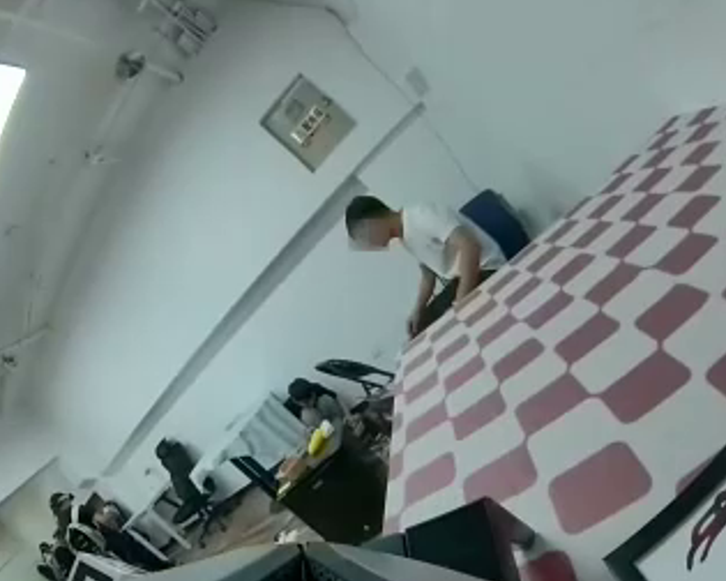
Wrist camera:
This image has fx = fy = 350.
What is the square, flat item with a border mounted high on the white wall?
It is a framed picture.
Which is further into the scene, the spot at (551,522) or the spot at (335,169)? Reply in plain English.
Of the spot at (551,522) and the spot at (335,169), the more distant from the viewpoint is the spot at (335,169).
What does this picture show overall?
A tilted view of a white-walled room where a dark-haired person in a white top leans over beside a large pink-and-white checked surface, with furniture and clutter in the background.
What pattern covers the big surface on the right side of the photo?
Pink and white checks with rounded corners
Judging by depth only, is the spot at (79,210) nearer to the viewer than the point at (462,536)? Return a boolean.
False
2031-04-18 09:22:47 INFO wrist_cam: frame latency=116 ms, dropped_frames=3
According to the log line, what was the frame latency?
116 ms
